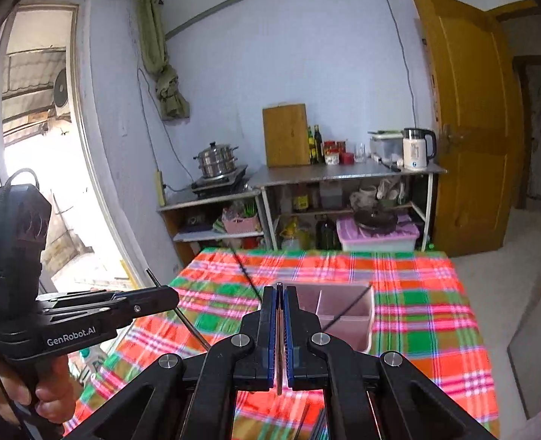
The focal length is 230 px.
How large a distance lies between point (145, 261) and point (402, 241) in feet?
5.36

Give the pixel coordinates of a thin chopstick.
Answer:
(279, 344)

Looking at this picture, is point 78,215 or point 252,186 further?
point 78,215

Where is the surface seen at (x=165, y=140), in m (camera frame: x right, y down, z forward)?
(-0.777, -0.596, 1.522)

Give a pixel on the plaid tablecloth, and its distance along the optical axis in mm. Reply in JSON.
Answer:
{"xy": [429, 303], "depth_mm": 355}

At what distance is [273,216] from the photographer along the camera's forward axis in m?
1.49

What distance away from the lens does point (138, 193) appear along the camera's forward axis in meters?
1.29

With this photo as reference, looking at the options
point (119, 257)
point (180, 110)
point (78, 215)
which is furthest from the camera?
point (78, 215)

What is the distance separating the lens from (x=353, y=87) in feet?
4.47

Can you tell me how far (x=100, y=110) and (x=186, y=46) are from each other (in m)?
0.91

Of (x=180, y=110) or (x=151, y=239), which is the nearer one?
(x=151, y=239)

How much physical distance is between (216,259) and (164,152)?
47.32 inches

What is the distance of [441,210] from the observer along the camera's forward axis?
1249 millimetres

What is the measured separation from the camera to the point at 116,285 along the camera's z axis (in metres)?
1.82

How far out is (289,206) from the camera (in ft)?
5.44

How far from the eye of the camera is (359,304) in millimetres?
297

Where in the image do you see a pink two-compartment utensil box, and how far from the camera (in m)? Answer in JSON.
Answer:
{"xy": [354, 324], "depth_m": 0.263}

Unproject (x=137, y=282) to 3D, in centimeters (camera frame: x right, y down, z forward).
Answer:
(-92.7, 41.7, 137.5)

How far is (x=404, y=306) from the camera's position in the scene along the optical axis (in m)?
0.37

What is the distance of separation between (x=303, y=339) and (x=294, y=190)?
1.57 metres
